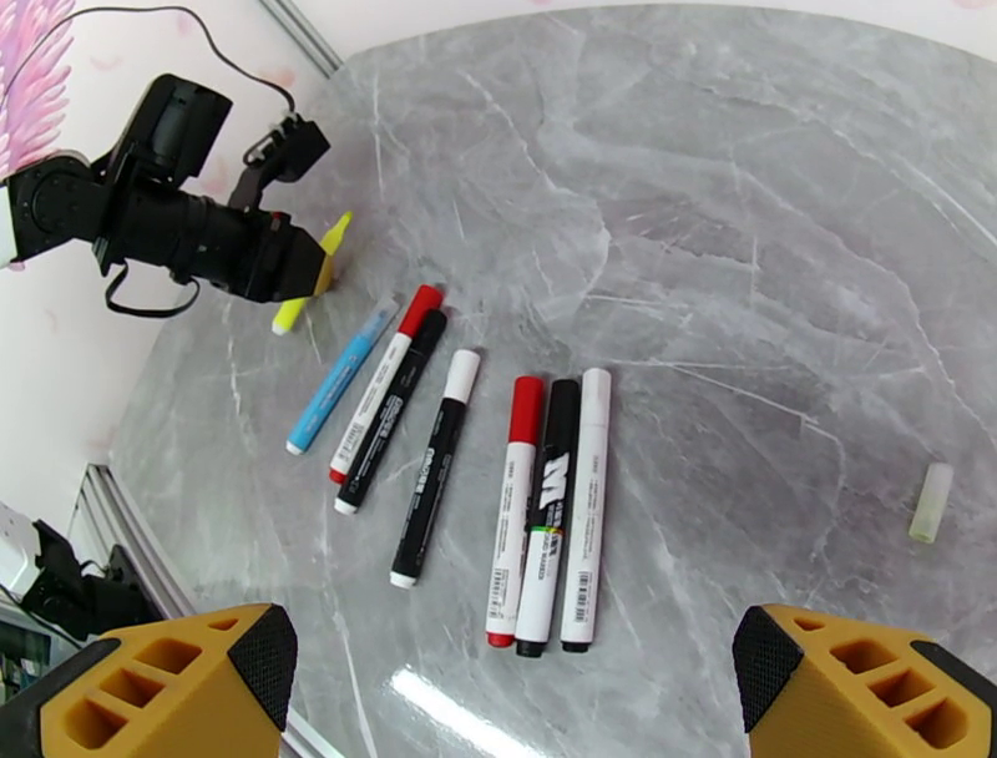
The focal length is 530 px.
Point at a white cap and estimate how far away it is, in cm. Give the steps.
Pixel: (462, 372)
Opposite edges: (455, 399), (469, 350)
Size in the image = sqrt((469 - 455)^2 + (399 - 350)^2) = 51 px
Physical size: about 3.1 cm
Distance from the camera = focal length * physical size / size in the image = 530 * 3.1 / 51 = 32.2 cm
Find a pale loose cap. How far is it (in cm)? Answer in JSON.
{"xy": [930, 501], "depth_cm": 18.0}
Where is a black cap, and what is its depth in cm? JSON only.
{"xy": [433, 327], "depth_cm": 34.4}
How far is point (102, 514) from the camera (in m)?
0.484
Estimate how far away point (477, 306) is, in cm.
34.8
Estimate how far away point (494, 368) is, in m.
0.322
